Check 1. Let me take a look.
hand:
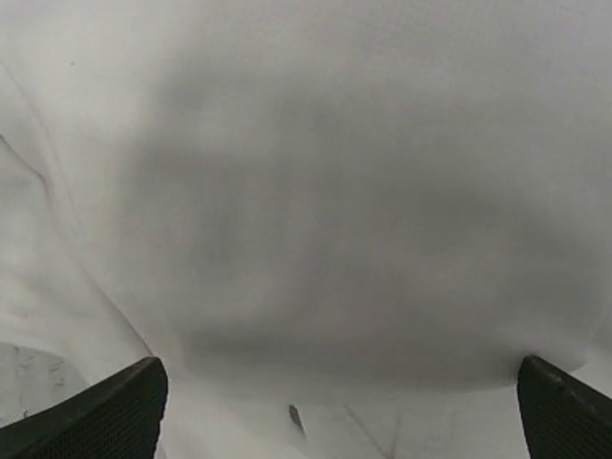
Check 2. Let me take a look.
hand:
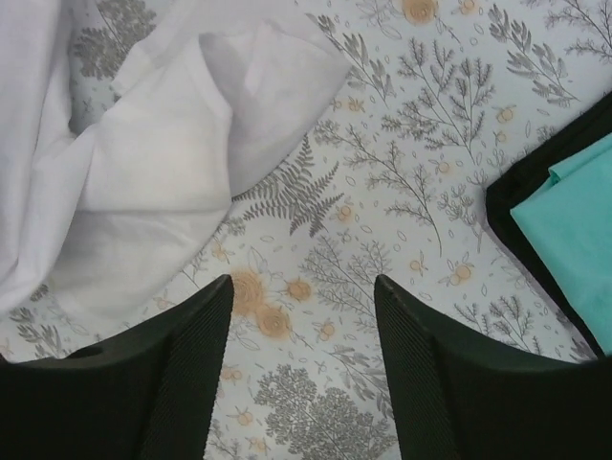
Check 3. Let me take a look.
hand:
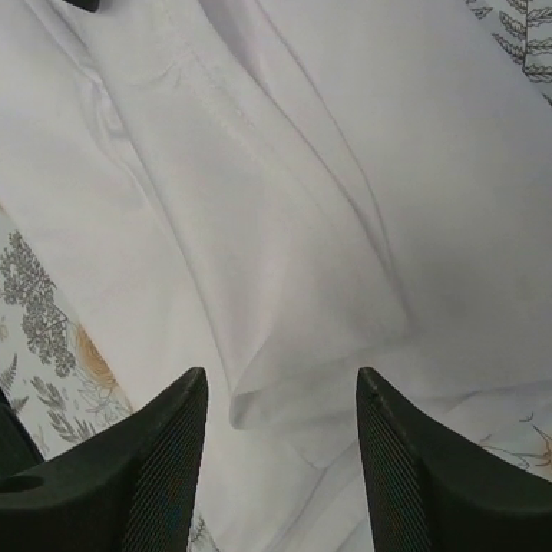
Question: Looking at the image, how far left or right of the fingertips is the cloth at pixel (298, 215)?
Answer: Right 0.006 meters

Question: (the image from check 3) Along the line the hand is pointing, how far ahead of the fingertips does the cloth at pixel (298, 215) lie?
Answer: Approximately 0.080 meters

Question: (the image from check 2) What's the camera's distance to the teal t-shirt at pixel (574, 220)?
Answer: Approximately 0.265 meters

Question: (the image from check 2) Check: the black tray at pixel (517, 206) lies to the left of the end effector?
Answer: No

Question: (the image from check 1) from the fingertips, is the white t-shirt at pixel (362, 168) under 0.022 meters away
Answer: No

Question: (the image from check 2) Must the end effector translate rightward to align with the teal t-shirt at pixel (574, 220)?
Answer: Yes

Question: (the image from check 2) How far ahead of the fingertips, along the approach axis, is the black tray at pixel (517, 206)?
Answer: Approximately 0.110 meters

